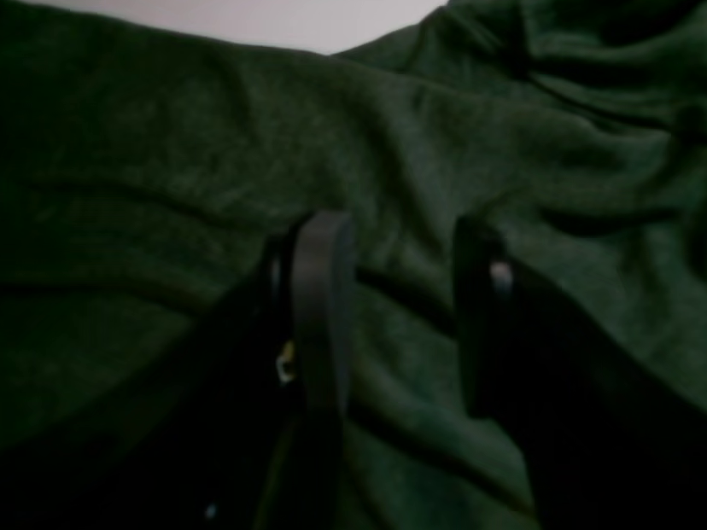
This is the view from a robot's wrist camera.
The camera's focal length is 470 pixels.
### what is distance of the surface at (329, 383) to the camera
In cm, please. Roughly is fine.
Somewhere near 9 cm.

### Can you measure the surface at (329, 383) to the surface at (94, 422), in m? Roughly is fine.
Roughly 0.04 m in a straight line.

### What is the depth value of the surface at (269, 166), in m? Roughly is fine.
About 0.19 m from the camera.

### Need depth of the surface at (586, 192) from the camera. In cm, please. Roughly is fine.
Looks like 15 cm.

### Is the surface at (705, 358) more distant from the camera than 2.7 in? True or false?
true

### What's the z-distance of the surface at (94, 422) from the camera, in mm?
Its depth is about 62 mm.

